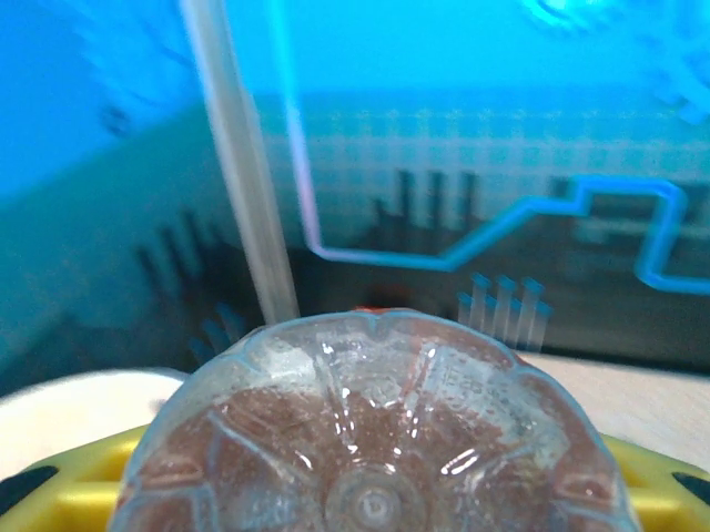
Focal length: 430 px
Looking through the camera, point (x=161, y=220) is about 497 mm away.
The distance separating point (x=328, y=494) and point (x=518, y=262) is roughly 596 mm.
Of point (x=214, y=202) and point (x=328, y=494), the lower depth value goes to point (x=328, y=494).
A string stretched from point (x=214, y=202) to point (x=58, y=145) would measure 231 mm.
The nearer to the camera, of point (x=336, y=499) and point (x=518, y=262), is point (x=336, y=499).
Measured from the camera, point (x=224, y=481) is 63 mm away.
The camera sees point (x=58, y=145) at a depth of 367 mm.
